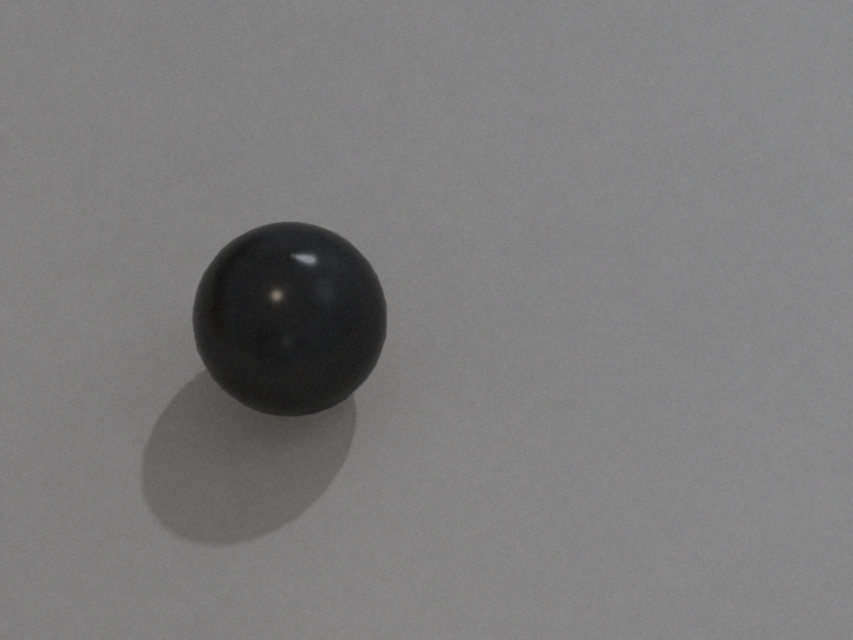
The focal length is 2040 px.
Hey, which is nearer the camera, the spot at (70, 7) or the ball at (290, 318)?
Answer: the ball at (290, 318)
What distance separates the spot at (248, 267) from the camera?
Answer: 40 cm
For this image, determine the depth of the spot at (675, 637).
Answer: 39 cm
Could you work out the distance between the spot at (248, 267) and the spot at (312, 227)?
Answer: 2 cm
